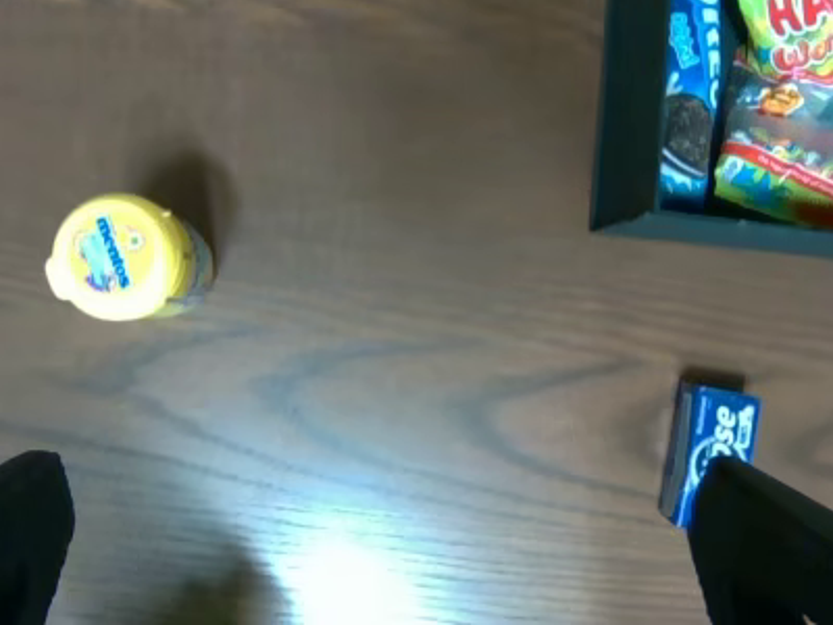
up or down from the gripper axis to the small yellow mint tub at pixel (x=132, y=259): down
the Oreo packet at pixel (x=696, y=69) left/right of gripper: right
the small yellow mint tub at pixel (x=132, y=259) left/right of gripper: left
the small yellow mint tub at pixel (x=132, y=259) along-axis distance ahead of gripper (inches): 7.5
